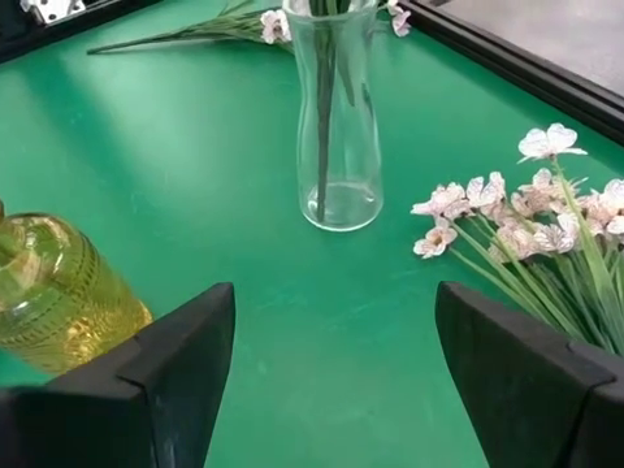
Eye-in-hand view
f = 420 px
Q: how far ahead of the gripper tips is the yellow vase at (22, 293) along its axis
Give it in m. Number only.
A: 0.067
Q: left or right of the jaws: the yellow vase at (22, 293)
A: left
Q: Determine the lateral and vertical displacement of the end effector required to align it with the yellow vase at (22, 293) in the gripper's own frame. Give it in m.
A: left by 0.131, down by 0.033
